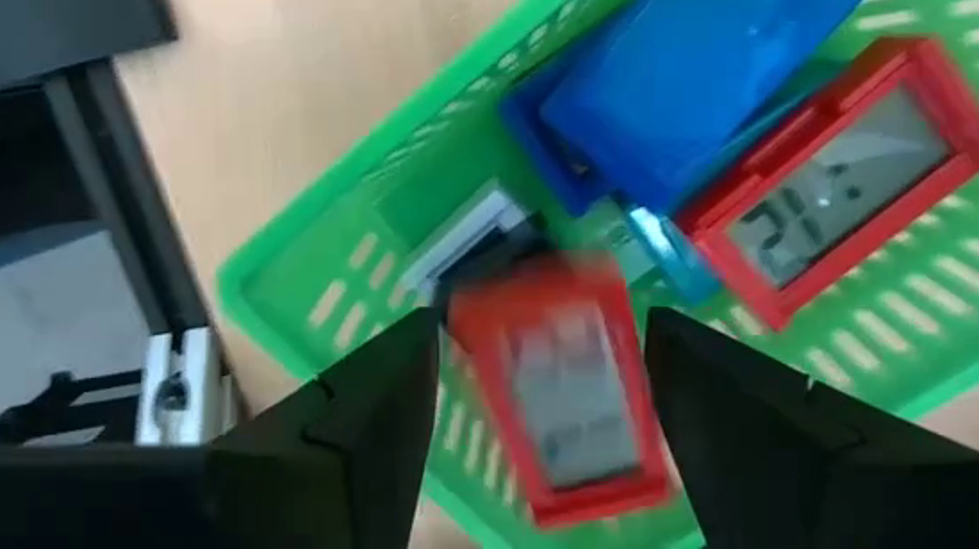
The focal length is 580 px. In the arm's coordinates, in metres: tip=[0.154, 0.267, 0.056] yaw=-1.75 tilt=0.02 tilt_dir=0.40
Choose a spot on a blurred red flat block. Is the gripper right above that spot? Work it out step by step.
Blurred red flat block: at (564, 389)
Where the gripper would land: (541, 329)
Gap right in the image ≈ 0.005 m
Gap up in the image ≈ -0.009 m
Image right, in the arm's axes = (cos(yaw), sin(yaw)) = (cos(-1.75), sin(-1.75)) = (-0.178, -0.984)
Image up, in the arm's axes = (-sin(yaw), cos(yaw)) = (0.984, -0.178)
Move = gap right * image right + gap up * image up = 0.005 * (-0.178, -0.984) + (-0.009) * (0.984, -0.178) = (-0.010, -0.003) m
Goal = tip + move = (0.154, 0.267) + (-0.010, -0.003) = (0.144, 0.264) m
Length of the move = sqrt((-0.010)^2 + (-0.003)^2) = 0.010 m
Lined up (within 0.02 m)? 0.010 < 0.02, so yes
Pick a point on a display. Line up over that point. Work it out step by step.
Display: at (831, 184)
Where the gripper would land: (541, 329)
Gap right in the image ≈ 0.066 m
Gap up in the image ≈ 0.021 m
Image right, in the arm's axes = (cos(yaw), sin(yaw)) = (cos(-1.75), sin(-1.75)) = (-0.178, -0.984)
Image up, in the arm's axes = (-sin(yaw), cos(yaw)) = (0.984, -0.178)
Move = gap right * image right + gap up * image up = 0.066 * (-0.178, -0.984) + 0.021 * (0.984, -0.178) = (0.009, -0.069) m
Goal = tip + move = (0.154, 0.267) + (0.009, -0.069) = (0.163, 0.198) m
Length of the move = sqrt(0.009^2 + (-0.069)^2) = 0.070 m
Lined up before moving (within 0.02 m)? 0.070 >= 0.02, so no
